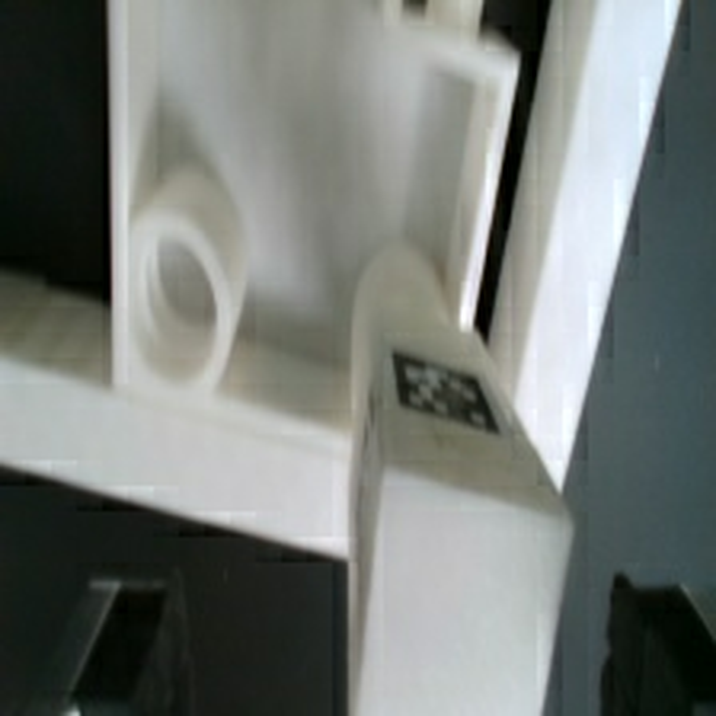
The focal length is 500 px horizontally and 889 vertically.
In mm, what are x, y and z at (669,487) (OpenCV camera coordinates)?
(124, 31, 205)

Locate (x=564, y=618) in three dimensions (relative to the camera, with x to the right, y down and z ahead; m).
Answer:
(0.089, 0.066, 0.224)

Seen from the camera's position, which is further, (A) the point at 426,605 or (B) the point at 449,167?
(B) the point at 449,167

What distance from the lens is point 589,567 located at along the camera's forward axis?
0.216 m

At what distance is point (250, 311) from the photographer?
0.177m

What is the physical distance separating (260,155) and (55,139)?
0.065 meters

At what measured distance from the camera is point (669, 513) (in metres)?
0.208

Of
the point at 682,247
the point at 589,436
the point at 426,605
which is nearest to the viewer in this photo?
the point at 426,605

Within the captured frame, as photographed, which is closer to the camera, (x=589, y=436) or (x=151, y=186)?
(x=151, y=186)

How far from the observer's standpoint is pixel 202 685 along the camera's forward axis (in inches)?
9.11

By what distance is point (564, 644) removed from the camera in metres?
0.228

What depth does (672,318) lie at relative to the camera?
0.602 feet

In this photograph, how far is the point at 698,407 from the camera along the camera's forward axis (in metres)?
0.194

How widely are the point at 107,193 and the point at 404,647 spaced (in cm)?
13.3

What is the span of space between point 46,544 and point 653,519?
251mm

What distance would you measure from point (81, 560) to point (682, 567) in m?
0.254

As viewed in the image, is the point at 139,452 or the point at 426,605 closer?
the point at 426,605

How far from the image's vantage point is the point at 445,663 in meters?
0.093

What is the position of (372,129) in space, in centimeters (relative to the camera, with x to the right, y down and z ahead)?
(0.3, -4.0, 16.1)

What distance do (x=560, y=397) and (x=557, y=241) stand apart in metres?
0.030

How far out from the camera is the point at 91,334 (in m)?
0.168

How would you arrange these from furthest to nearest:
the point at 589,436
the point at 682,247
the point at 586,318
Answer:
the point at 589,436 > the point at 682,247 > the point at 586,318

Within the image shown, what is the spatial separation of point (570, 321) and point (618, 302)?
4.1cm
